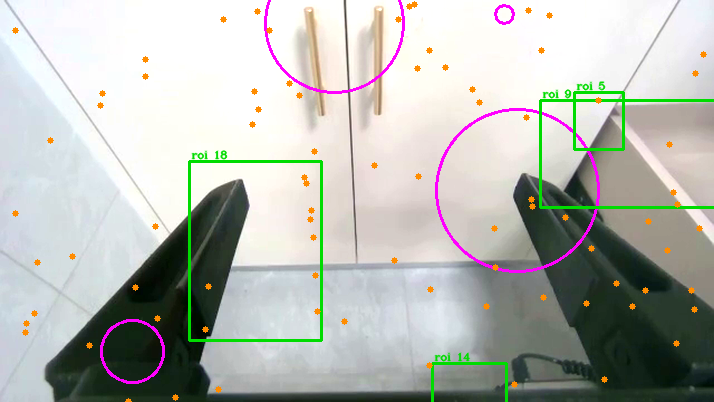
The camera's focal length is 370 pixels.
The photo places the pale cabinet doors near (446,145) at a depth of 57.2 centimeters.
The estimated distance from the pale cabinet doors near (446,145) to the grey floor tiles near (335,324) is 51.8 centimeters.
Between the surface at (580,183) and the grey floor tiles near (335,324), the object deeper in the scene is the grey floor tiles near (335,324).
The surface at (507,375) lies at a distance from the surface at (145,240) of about 82.0 centimeters.
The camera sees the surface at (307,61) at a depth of 46.4 centimeters.
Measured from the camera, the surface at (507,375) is 78.4 centimeters away.
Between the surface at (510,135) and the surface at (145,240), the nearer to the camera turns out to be the surface at (510,135).
